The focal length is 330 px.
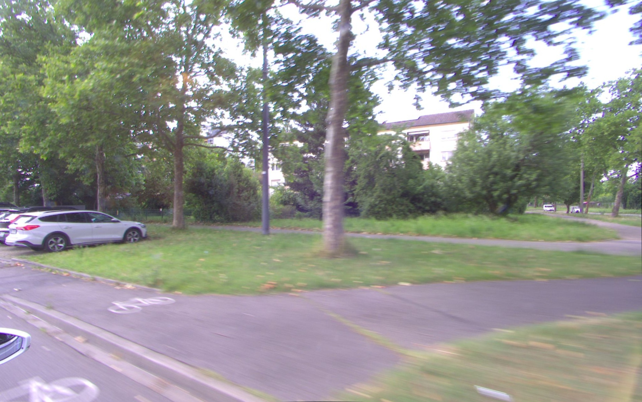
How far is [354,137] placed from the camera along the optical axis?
41.6 feet

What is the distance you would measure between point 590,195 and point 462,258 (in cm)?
5846

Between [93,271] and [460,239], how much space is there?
531 inches

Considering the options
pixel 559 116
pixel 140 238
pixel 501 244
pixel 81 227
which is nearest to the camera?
pixel 559 116

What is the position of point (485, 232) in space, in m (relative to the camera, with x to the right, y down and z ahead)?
(7.32, 1.10, 14.66)

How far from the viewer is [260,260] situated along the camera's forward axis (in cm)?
779

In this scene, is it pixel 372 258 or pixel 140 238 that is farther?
pixel 140 238

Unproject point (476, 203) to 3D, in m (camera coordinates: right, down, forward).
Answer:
(10.88, -0.26, 23.00)

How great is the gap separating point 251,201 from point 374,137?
13870 millimetres

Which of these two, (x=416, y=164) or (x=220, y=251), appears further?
(x=416, y=164)

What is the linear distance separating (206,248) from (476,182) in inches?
732

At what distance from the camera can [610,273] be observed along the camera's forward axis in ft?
23.2

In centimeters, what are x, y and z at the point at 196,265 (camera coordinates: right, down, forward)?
(-284, 126, 747)

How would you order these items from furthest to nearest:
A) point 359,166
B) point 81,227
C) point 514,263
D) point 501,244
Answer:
1. point 359,166
2. point 81,227
3. point 501,244
4. point 514,263

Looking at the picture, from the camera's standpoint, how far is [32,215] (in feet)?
38.1

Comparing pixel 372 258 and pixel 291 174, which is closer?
pixel 372 258

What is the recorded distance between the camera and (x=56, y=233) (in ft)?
38.9

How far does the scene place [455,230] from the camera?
1531cm

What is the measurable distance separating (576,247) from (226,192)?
21.3m

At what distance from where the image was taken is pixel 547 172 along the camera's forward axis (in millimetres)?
20715

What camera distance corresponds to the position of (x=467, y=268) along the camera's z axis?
269 inches

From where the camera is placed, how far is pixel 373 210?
2346 centimetres

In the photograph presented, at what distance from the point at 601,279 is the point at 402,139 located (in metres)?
16.7
